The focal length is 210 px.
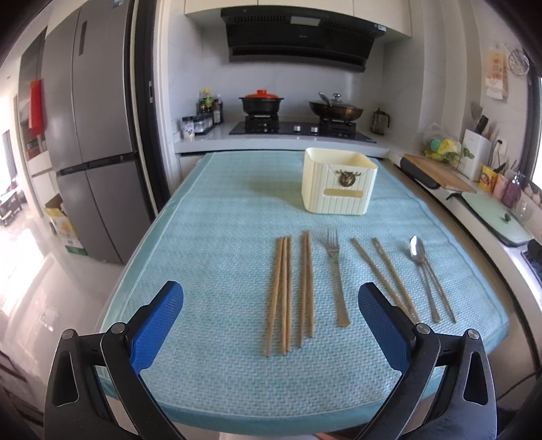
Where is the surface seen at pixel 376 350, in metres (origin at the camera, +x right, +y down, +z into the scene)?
(0.142, 0.168, 0.214)

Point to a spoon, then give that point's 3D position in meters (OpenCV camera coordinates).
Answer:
(420, 267), at (0.303, 0.088, 0.334)

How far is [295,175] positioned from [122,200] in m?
0.927

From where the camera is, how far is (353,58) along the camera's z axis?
93.7 centimetres

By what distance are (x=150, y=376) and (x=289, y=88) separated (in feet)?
4.977

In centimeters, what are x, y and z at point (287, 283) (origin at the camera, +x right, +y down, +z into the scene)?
(2.8, 9.3, 31.8)

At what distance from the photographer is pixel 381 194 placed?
22.93 inches

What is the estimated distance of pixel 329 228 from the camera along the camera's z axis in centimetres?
43.6

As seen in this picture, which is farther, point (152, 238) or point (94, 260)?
point (94, 260)

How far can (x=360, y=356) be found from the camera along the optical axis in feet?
0.692

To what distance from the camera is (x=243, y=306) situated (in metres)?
0.284

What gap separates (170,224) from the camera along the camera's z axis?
439 millimetres

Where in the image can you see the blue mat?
(220, 237)

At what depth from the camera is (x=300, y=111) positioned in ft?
4.193

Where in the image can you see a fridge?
[91,135]

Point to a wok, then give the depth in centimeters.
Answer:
[335,108], 91.3 centimeters

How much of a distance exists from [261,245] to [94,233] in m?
1.391

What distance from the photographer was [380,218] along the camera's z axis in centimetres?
47.3

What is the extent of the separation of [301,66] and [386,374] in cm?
153.3

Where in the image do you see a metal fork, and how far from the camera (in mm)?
(337,281), 320 mm

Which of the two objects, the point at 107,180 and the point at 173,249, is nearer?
the point at 173,249

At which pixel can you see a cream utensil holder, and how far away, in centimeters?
[339, 181], 43.1 centimeters
